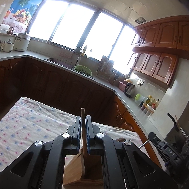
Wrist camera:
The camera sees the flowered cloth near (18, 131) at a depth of 20.0 cm.
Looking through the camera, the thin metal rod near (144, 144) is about 18.4 cm away.
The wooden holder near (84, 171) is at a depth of 10.7 cm.
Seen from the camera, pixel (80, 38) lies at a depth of 160.1 cm.
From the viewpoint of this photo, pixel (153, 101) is 112.9 cm away.
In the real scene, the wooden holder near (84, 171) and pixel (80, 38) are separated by 199.9 cm, point to point.
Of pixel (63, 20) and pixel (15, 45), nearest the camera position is pixel (15, 45).
